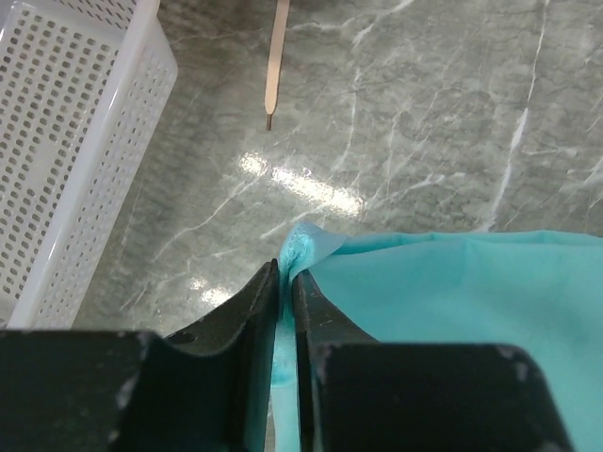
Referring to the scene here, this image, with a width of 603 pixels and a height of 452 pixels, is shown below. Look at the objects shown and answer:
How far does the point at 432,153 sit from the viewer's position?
286 mm

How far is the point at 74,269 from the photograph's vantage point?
0.285 m

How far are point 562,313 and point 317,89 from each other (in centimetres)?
24.9

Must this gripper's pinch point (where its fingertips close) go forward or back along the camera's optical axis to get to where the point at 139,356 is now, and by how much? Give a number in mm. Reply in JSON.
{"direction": "back", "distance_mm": 114}

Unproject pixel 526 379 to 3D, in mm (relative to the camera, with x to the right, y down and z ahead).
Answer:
(20, 13, 32)

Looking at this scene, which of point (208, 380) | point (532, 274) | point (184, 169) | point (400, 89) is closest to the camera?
point (208, 380)

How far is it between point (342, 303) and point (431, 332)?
0.070m

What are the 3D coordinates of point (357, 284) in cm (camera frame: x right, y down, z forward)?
(4.3, 4.2, 27.5)

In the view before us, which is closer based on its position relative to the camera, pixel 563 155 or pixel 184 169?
pixel 563 155

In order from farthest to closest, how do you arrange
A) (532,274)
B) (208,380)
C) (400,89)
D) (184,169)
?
(184,169), (400,89), (532,274), (208,380)

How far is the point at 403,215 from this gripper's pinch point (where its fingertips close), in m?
0.167

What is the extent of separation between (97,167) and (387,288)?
8.43 inches

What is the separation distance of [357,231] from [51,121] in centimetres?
30.1

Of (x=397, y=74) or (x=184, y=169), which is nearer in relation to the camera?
(x=397, y=74)

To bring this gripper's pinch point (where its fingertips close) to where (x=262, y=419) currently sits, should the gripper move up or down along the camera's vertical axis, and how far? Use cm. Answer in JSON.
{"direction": "down", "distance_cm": 4.2}

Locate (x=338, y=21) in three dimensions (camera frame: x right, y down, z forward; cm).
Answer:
(3.2, -16.9, 29.9)

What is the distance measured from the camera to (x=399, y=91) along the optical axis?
0.953 ft

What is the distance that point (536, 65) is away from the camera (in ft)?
0.894

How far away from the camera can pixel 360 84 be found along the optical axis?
0.971 feet

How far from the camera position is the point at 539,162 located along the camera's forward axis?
27.2 cm

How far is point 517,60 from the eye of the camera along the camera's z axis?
275mm

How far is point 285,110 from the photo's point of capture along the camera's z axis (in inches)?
12.08

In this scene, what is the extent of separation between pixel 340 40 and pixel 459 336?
24.9cm

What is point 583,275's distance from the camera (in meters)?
0.255

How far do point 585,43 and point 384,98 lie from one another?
147 millimetres

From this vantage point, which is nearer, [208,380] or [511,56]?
[208,380]

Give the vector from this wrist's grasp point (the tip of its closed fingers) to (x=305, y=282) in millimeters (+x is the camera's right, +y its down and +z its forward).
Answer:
(8, 0, -29)
